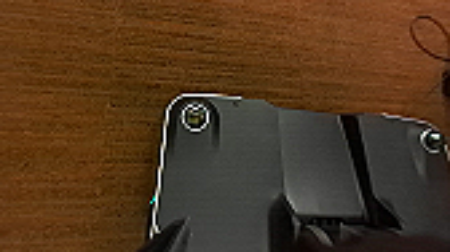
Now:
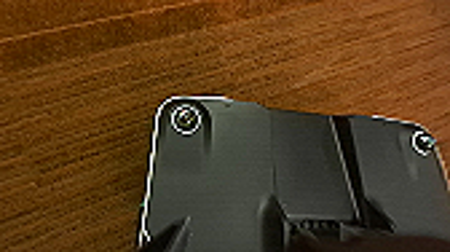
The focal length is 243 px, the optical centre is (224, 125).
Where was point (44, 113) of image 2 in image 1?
[110, 50]
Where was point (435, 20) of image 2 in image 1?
out of view
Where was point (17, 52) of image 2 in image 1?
out of view
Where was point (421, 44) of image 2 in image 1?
out of view
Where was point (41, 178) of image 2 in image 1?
[89, 101]
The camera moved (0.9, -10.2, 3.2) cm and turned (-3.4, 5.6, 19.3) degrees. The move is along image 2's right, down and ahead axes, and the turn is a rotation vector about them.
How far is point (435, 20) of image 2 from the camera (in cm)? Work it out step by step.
In image 1: out of view, so can't triangulate
Depth: about 112.3 cm
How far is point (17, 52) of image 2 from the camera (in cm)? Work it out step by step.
In image 1: out of view, so can't triangulate
Depth: about 68.4 cm
